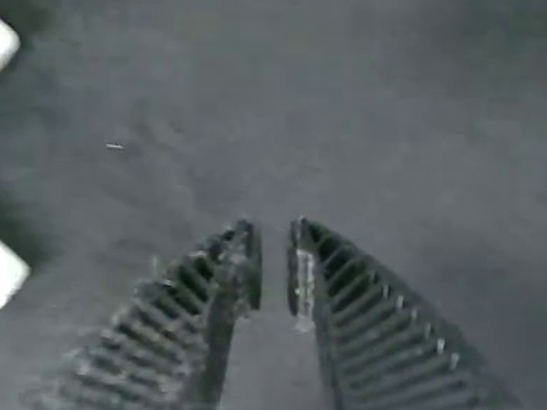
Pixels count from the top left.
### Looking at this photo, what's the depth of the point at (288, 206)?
approximately 19.5 centimeters

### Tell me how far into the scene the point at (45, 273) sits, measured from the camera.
approximately 20.7 centimeters

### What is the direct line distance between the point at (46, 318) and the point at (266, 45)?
approximately 11.4 centimeters

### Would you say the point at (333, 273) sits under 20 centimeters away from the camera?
yes

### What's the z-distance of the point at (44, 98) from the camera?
approximately 18.5 centimeters

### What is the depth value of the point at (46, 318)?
approximately 21.3 centimeters

